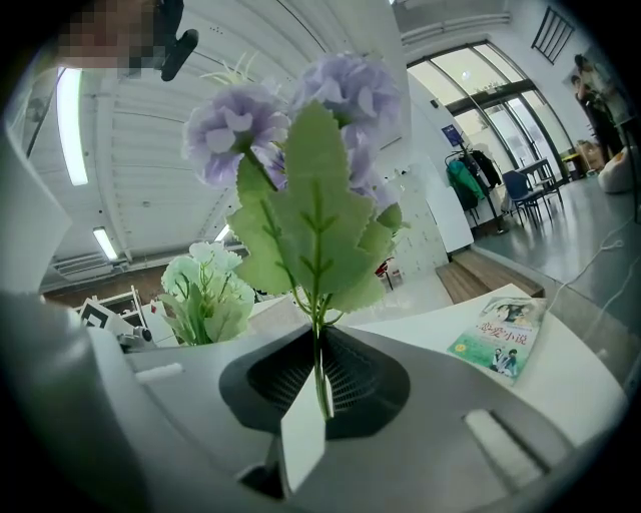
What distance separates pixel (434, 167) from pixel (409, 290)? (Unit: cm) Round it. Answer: about 221 centimetres
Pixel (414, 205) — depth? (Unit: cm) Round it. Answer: about 232 centimetres
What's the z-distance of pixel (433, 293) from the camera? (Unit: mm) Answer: about 1734 millimetres
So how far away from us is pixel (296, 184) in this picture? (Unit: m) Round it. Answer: about 0.07 metres
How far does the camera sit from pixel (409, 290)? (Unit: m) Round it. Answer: about 2.21 metres
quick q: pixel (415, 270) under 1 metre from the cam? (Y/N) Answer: N
